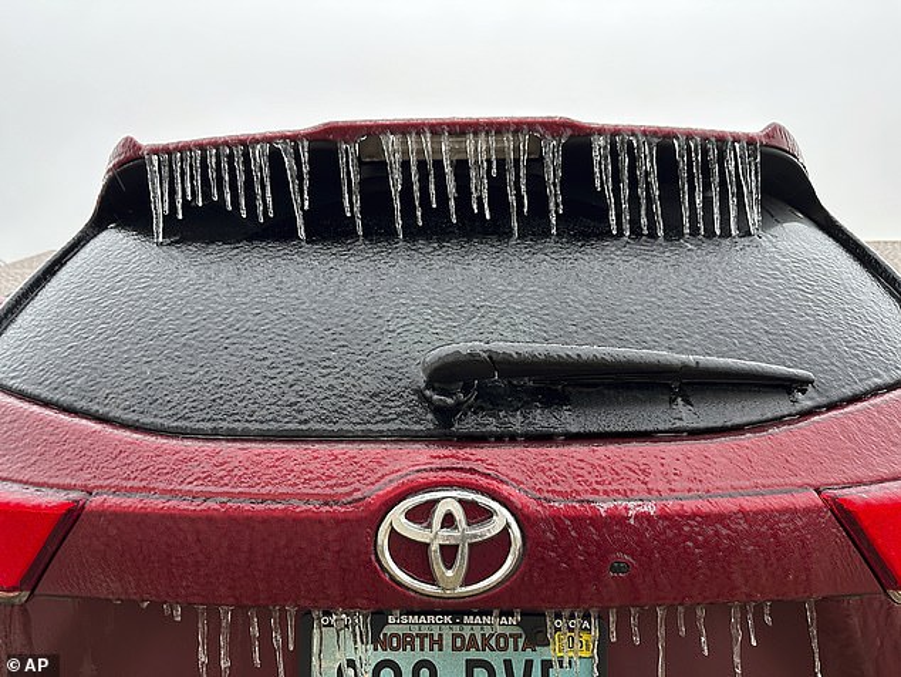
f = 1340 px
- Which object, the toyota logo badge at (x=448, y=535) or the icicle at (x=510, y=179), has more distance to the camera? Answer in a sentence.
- Between the toyota logo badge at (x=448, y=535) and the icicle at (x=510, y=179), the more distant from the lens is the icicle.
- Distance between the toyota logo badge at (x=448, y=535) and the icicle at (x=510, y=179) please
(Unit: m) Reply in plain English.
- Straight-line distance, the toyota logo badge at (x=448, y=535) to the icicle at (x=510, y=179): 0.57 metres.
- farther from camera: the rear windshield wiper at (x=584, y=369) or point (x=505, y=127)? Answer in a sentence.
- Of the two, the rear windshield wiper at (x=584, y=369) and point (x=505, y=127), the farther is point (x=505, y=127).
